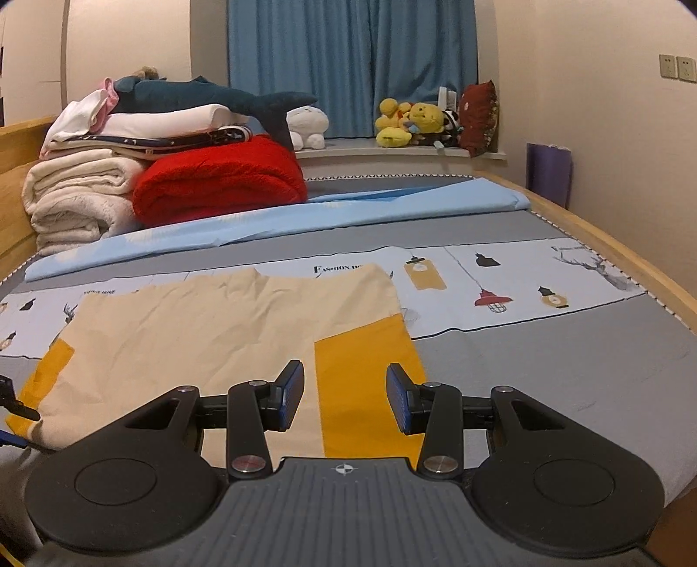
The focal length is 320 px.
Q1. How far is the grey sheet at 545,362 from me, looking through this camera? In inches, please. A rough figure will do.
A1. Somewhere near 16 inches.

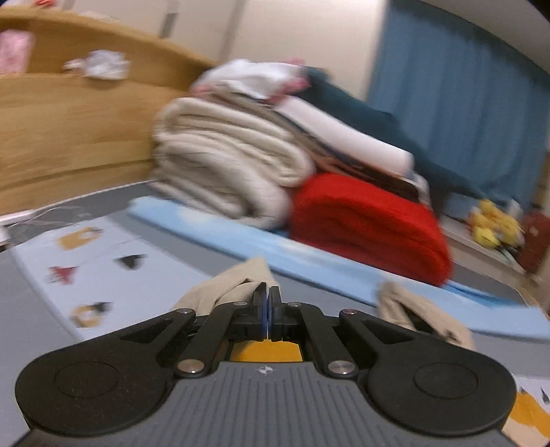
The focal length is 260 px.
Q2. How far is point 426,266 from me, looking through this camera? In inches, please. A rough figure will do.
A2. Somewhere near 27 inches.

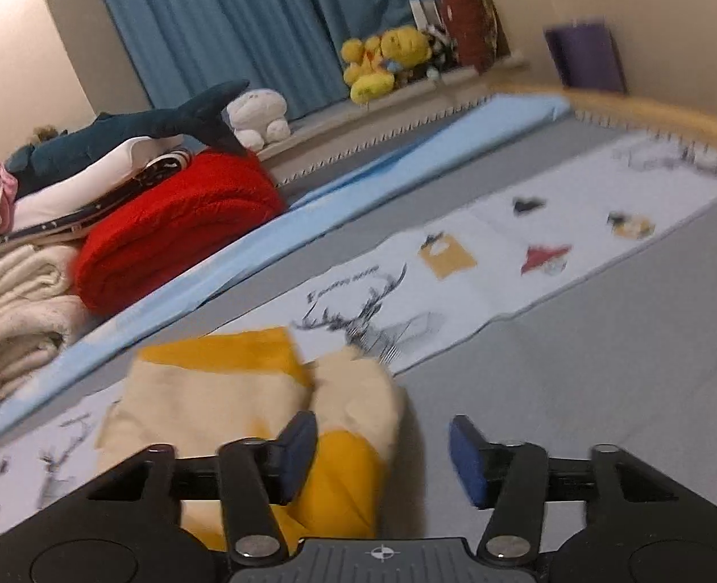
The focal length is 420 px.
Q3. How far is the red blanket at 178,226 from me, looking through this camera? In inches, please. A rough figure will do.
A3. Somewhere near 37 inches.

